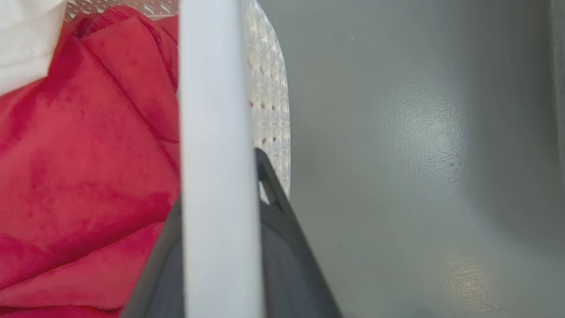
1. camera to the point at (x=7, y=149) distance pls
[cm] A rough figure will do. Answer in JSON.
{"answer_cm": 14}
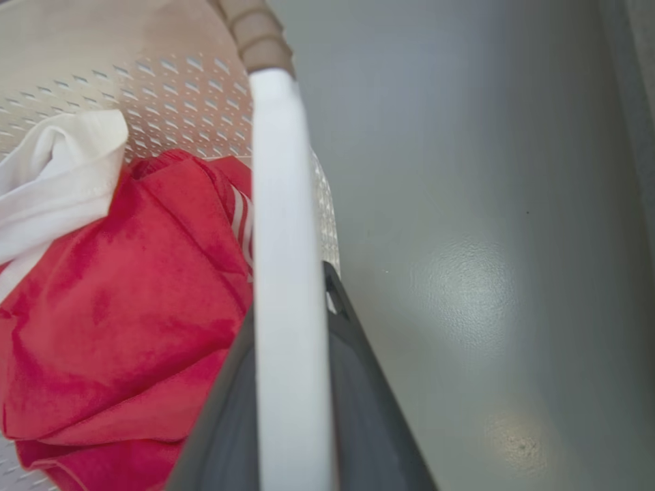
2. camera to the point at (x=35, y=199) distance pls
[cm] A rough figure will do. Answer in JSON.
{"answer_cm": 13}
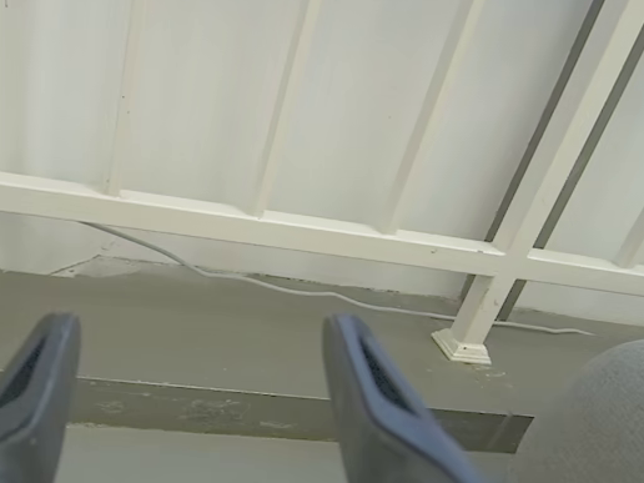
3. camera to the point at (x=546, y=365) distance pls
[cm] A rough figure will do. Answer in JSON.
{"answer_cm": 105}
